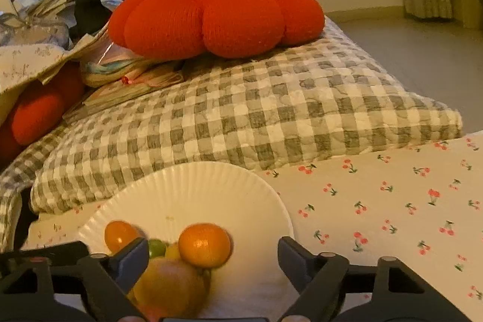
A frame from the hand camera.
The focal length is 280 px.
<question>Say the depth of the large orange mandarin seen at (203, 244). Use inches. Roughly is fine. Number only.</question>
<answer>8</answer>
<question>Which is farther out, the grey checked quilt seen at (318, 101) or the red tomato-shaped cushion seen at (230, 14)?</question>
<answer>red tomato-shaped cushion</answer>
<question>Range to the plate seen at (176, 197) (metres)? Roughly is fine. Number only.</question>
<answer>0.27</answer>
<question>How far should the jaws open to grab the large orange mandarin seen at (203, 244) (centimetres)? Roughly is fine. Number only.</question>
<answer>4</answer>
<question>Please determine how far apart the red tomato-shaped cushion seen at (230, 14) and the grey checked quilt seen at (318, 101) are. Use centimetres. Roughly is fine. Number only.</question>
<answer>17</answer>
